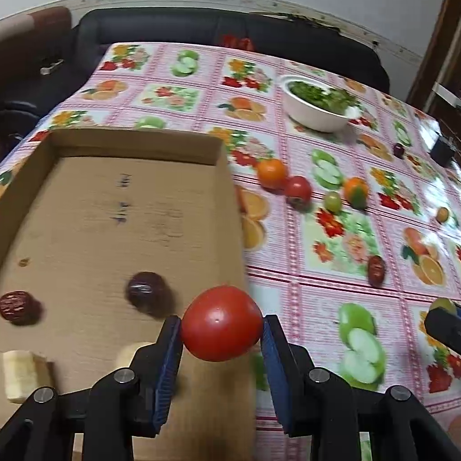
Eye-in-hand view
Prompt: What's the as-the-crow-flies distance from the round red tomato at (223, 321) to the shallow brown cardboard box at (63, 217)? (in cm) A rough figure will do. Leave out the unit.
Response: 20

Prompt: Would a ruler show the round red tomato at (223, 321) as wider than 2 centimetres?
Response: yes

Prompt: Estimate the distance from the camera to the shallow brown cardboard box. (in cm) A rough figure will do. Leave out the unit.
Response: 23

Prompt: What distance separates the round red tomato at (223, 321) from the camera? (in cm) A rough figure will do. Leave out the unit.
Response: 11

